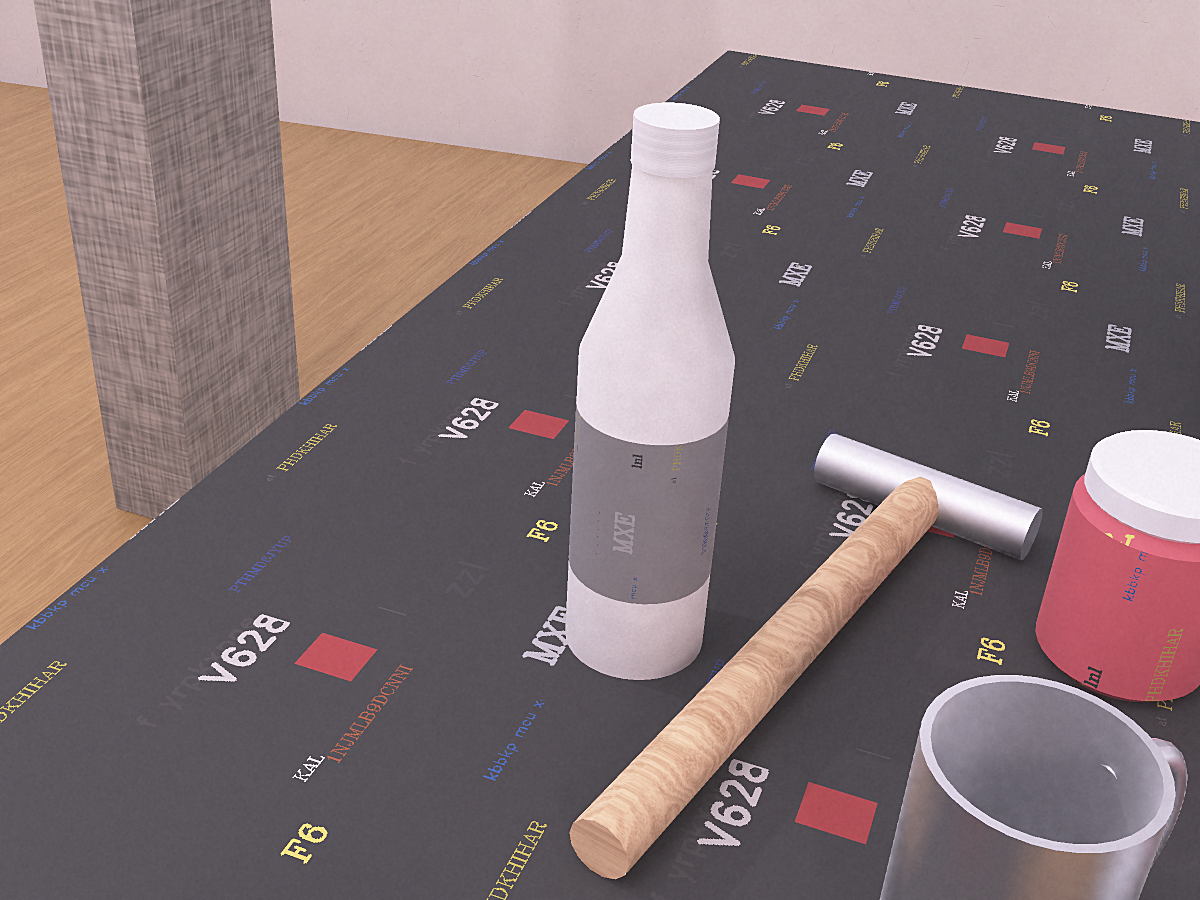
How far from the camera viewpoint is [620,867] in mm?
465

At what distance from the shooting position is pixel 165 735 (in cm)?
52.2

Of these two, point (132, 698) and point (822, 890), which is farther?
point (132, 698)

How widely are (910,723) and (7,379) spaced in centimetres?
178.6

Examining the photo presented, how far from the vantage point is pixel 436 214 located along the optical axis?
2.648 metres

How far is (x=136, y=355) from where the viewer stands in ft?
5.218

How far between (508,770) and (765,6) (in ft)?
7.915

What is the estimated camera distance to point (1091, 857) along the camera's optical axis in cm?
34.8

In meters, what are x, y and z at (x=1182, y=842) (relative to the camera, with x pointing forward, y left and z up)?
(0.502, -0.217, -0.146)

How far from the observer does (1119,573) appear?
537 millimetres

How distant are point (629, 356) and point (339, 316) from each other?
181.7 cm

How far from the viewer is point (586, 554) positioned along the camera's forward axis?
0.544 metres

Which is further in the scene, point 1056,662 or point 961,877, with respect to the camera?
point 1056,662

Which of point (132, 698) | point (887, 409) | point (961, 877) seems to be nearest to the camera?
point (961, 877)

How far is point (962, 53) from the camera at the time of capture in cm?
262.8

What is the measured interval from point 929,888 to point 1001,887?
25 millimetres

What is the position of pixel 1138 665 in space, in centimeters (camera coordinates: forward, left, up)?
(55.1, -22.0, -8.8)
